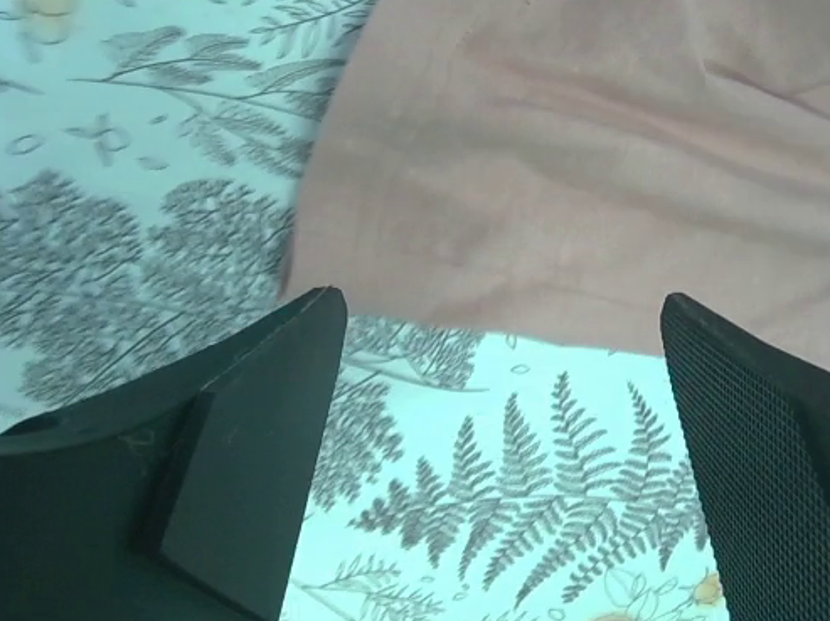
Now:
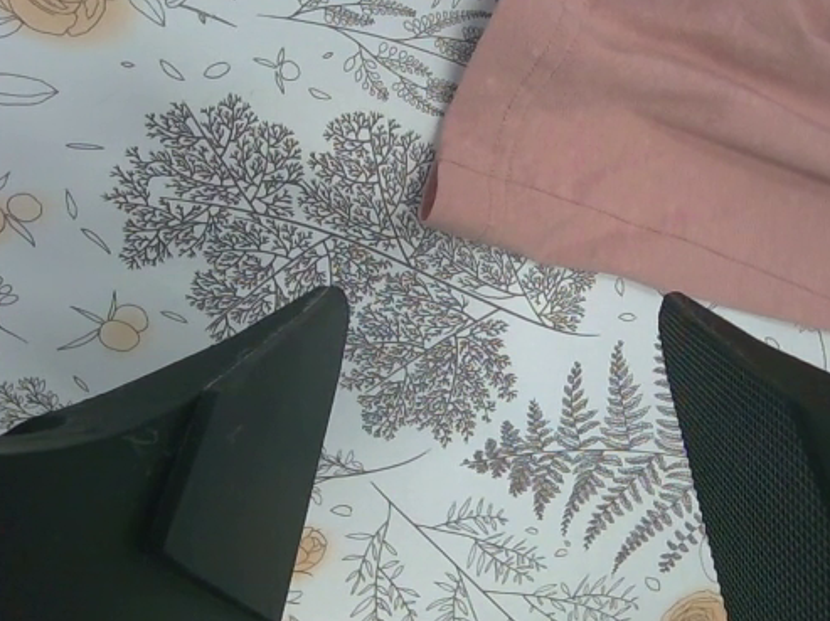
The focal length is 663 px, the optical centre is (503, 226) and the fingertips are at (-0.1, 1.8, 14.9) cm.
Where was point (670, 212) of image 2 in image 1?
[563, 264]
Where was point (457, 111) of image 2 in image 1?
[316, 173]
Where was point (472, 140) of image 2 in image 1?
[334, 204]
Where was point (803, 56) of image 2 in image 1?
[707, 96]
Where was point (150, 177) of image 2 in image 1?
out of view
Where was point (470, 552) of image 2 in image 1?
[363, 606]
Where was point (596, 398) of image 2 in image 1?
[490, 449]
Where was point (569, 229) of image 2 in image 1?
[451, 289]
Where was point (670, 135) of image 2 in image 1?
[561, 185]
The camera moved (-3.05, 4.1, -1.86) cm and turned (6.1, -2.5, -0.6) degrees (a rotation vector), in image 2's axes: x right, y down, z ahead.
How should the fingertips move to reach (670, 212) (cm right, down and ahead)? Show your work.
Match in image 1: (563, 264)
Lens distortion: small
Without the rotation = (563, 264) rotated by (-6.1, 2.5, 0.6) degrees = (592, 337)
Shift in y = 337 - 212 = 125 px
Pixels from centre = 337 - 226 = 111 px
Depth = (focal length * move down - pixels from centre * move ahead) / shift = (663 * 4.1 - 111 * (-1.86)) / 125 = (2718.3 - (-206.46)) / 125 = 2924.76 / 125 = 23.4 cm
Right of the camera = (x - centre x) * depth / focal length = (670 - 503) * 23.4 / 663 = 5.9 cm
Down from the camera = (y - centre y) * depth / focal length = (212 - 226) * 23.4 / 663 = -0.5 cm
From the fingertips = (right, down, depth) - fingertips = (5.9, -0.5, 23.4) - (-0.1, 1.8, 14.9) = (6.0, -2.3, 8.5) cm
Would closing now pinch that exact spot? no
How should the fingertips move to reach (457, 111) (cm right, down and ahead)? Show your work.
Match in image 1: (316, 173)
Lens distortion: small
Without the rotation = (316, 173) rotated by (-6.1, 2.5, 0.6) degrees = (348, 242)
Shift in y = 242 - 111 = 131 px
Pixels from centre = 242 - 226 = 16 px
Depth = (focal length * move down - pixels from centre * move ahead) / shift = (663 * 4.1 - 16 * (-1.86)) / 131 = (2718.3 - (-29.76)) / 131 = 2748.06 / 131 = 21.0 cm
Right of the camera = (x - centre x) * depth / focal length = (457 - 503) * 21.0 / 663 = -1.5 cm
Down from the camera = (y - centre y) * depth / focal length = (111 - 226) * 21.0 / 663 = -3.6 cm
From the fingertips = (right, down, depth) - fingertips = (-1.5, -3.6, 21.0) - (-0.1, 1.8, 14.9) = (-1.4, -5.4, 6.1) cm
Would closing now pinch that exact spot? no
